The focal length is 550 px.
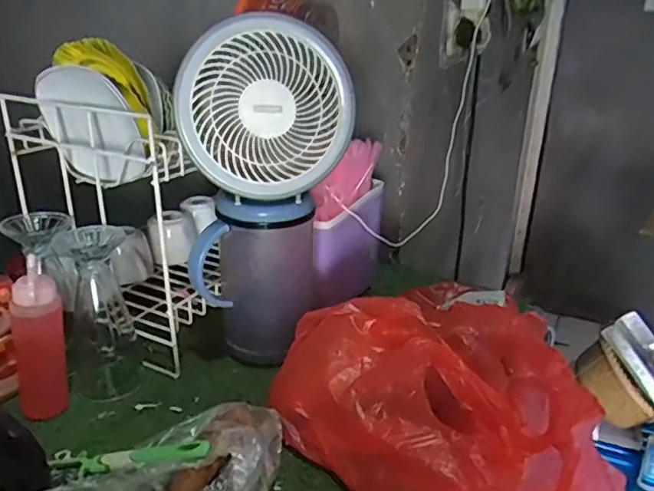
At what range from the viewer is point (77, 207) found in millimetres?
688

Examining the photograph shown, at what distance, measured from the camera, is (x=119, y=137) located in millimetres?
637

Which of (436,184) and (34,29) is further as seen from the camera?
(34,29)

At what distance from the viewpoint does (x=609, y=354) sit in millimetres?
1333

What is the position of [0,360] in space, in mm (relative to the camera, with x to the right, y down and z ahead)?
(-373, 132, 633)

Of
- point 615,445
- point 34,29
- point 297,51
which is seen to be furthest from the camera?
point 34,29

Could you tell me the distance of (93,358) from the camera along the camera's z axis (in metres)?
0.691

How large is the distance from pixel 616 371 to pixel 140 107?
122.8 cm

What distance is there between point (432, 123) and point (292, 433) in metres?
0.851

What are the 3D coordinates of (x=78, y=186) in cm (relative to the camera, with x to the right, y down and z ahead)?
(-30.5, -7.2, 68.2)

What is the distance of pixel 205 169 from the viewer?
60.4 cm

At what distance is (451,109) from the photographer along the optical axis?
3.836ft

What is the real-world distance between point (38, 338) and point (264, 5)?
2.134 feet

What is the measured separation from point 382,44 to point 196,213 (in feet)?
1.465

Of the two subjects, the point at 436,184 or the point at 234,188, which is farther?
the point at 436,184

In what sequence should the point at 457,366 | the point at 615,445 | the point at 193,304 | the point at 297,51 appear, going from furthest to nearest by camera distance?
1. the point at 615,445
2. the point at 193,304
3. the point at 297,51
4. the point at 457,366

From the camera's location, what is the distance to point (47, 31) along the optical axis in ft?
5.196

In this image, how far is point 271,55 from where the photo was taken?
0.585 m

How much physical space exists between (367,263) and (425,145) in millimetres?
266

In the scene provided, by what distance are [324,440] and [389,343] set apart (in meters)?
0.116

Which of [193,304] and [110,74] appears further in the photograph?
[193,304]

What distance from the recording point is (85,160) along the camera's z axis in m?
0.683

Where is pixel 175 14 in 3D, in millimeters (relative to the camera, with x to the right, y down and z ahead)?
(-375, -572, 1377)
